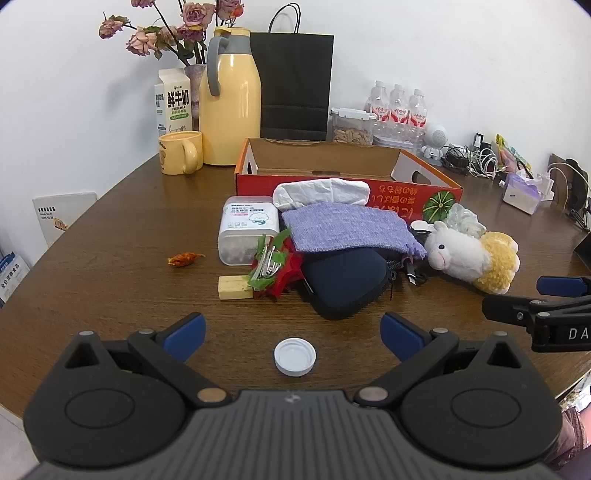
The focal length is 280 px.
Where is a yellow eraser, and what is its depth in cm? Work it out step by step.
Position in the image: (232, 287)
Edge pixels: (218, 288), (250, 286)
Apparent size = √((250 - 218)² + (288 - 286)²) = 32 px
Physical size ≈ 2.9 cm
Depth = focal length × physical size / apparent size = 280 × 2.9 / 32 = 25.4 cm
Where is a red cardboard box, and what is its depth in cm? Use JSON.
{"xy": [267, 164], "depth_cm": 53.2}
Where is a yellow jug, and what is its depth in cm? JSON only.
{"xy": [231, 82], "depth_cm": 47.2}
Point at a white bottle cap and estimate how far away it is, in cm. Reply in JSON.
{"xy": [294, 354], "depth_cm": 19.1}
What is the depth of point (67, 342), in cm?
17.4
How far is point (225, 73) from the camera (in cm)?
46.1
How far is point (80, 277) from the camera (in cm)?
24.6
